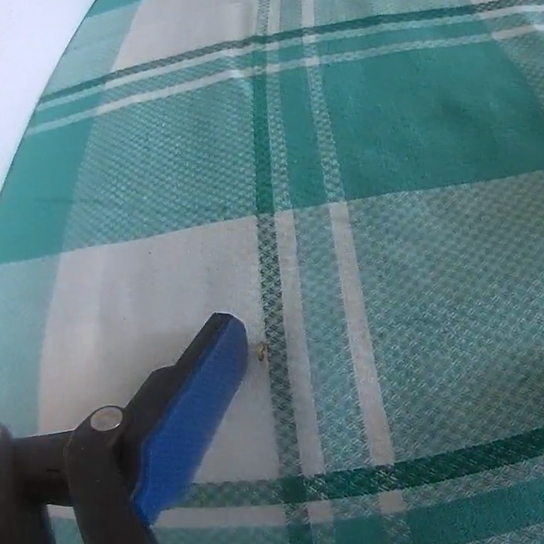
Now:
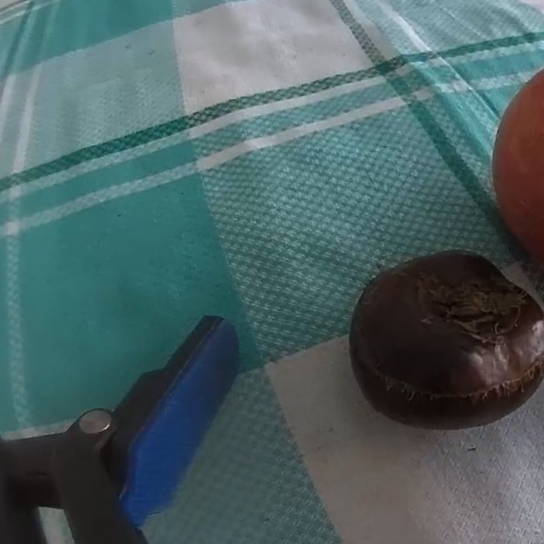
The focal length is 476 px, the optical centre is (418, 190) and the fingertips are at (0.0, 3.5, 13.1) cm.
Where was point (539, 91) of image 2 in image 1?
out of view
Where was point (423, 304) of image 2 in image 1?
out of view
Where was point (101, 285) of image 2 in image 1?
[419, 101]
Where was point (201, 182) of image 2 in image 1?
[499, 46]
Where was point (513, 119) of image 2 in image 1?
out of view
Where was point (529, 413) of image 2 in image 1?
out of view
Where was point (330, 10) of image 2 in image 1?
out of view
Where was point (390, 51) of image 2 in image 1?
out of view
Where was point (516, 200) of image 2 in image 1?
out of view
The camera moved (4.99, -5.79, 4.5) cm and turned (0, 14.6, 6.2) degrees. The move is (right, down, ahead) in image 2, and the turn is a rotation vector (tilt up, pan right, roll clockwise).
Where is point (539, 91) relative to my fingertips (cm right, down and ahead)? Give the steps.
In image 1: out of view, so can't triangulate
Estimated depth ≈ 11.4 cm
Right of the camera ≈ 3.0 cm
Down from the camera ≈ -2.5 cm
From the fingertips = (right, down, depth) − fingertips = (3.0, -2.5, 11.4) − (0.0, 3.5, 13.1) = (3.0, -6.0, -1.7) cm
If I closed now, would that point be between the fingertips? no
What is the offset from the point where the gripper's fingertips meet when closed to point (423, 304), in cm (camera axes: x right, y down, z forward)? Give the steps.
In image 1: out of view, so can't triangulate
Estimated depth ≈ 10.1 cm
Right of the camera = (x − centre x) × depth / focal length = (423 − 418) × 10.1 / 476 = 0.1 cm
Down from the camera = (y − centre y) × depth / focal length = (304 − 190) × 10.1 / 476 = 2.4 cm
From the fingertips = (right, down, depth) − fingertips = (0.1, 2.4, 10.1) − (0.0, 3.5, 13.1) = (0.1, -1.1, -3.0) cm
If I closed now, would that point be between the fingertips? maybe
